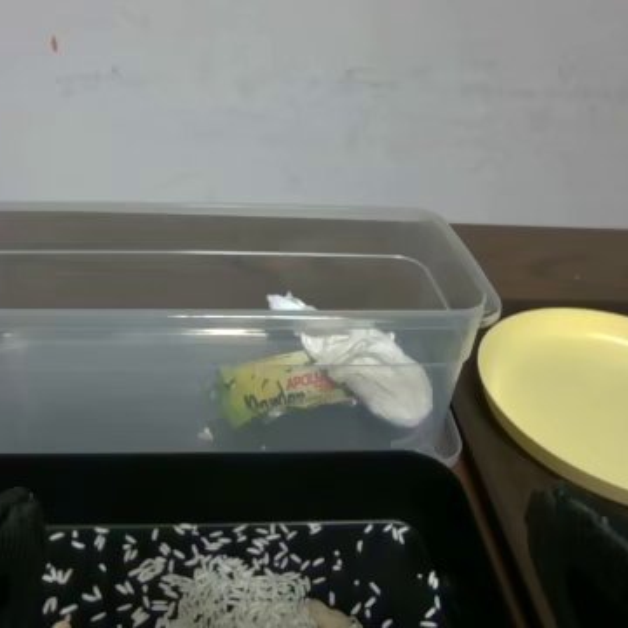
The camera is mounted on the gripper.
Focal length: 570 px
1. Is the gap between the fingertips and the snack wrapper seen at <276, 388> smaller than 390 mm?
Yes
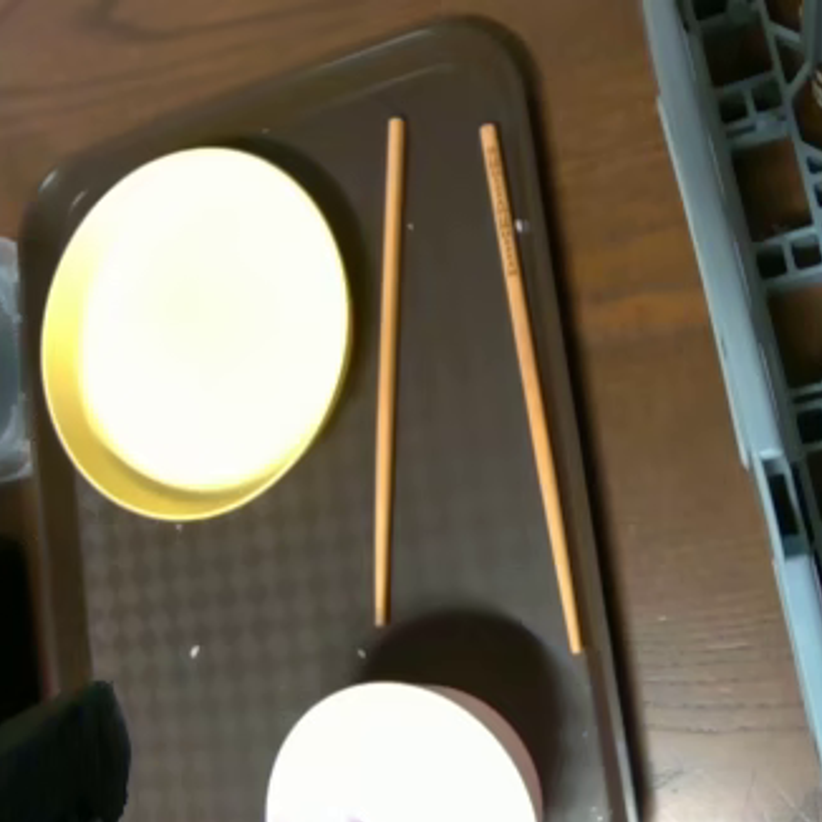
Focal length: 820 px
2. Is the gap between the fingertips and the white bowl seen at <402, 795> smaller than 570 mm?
Yes
